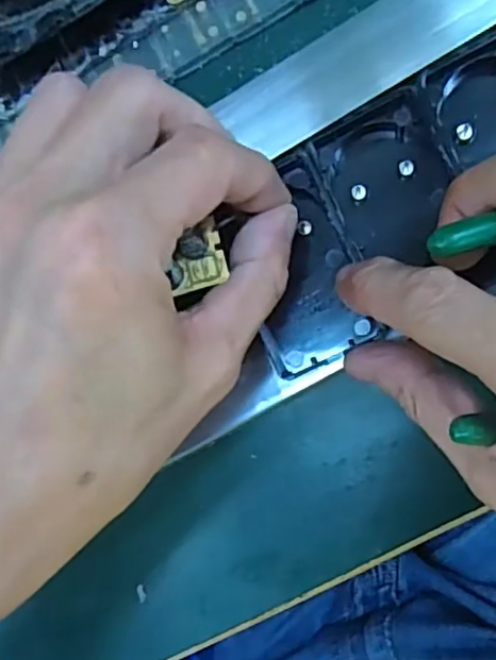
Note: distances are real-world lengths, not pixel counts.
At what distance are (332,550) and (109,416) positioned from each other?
172 mm

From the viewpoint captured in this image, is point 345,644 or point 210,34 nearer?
point 210,34

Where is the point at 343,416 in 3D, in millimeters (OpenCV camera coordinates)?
(44, 40, 298)

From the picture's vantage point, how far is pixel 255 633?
44.8 centimetres

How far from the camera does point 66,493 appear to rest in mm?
175

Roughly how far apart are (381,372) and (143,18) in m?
0.206

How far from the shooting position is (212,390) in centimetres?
19.9

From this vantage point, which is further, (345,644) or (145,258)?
(345,644)

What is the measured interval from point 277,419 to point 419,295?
14.3cm

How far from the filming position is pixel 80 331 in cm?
16.2

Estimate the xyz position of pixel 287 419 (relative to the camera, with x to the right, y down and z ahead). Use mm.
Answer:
(19, 43, 307)

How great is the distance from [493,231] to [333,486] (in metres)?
0.163

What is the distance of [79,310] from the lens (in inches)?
6.27

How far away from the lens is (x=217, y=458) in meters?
0.314

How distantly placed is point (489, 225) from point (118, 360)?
0.105 metres

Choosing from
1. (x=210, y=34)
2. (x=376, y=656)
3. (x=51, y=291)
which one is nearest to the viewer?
(x=51, y=291)

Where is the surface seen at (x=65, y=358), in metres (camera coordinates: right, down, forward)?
(-0.045, 0.008, 0.164)

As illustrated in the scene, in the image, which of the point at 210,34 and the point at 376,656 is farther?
the point at 376,656

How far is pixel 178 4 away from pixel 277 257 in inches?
6.42

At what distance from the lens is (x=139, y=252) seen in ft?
0.534

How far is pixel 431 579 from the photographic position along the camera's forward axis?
1.295 feet

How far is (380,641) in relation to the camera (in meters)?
0.379

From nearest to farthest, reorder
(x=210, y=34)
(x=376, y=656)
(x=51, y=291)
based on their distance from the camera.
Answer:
(x=51, y=291) < (x=210, y=34) < (x=376, y=656)
